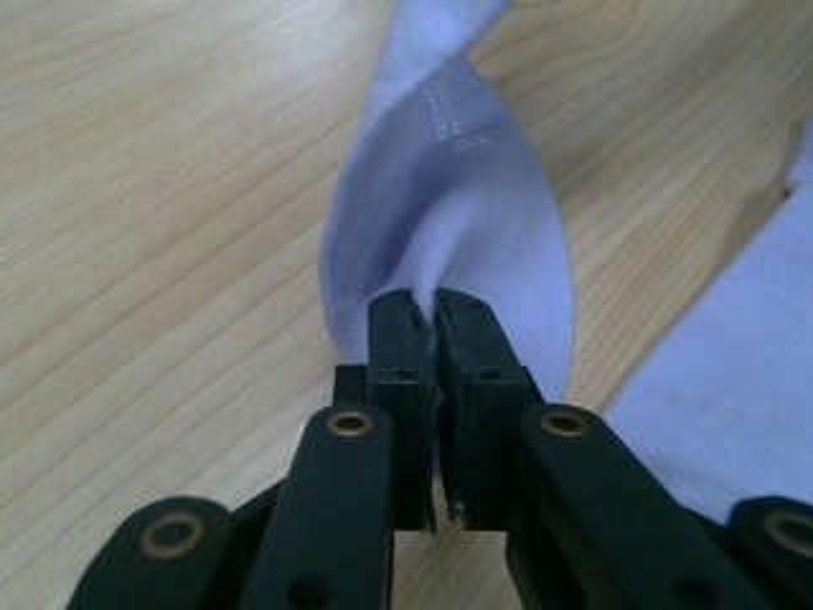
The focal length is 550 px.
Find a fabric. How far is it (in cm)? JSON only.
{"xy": [445, 214], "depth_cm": 11.6}
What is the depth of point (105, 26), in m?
0.190
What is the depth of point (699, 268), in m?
0.138
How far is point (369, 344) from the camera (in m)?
0.085
